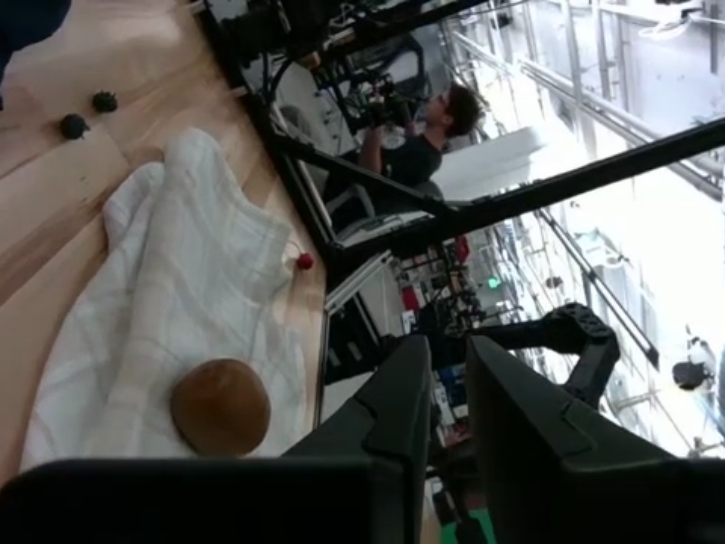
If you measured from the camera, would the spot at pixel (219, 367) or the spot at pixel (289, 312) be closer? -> The spot at pixel (219, 367)
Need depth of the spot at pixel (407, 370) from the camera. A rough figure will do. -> 9cm
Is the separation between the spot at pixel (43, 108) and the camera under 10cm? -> No
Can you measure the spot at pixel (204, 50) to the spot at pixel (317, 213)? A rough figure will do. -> 30cm
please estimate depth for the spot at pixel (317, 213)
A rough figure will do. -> 83cm
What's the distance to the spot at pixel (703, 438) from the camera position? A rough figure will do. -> 362cm
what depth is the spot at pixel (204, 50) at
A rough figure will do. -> 63cm
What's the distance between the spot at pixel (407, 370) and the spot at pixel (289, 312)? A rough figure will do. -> 53cm
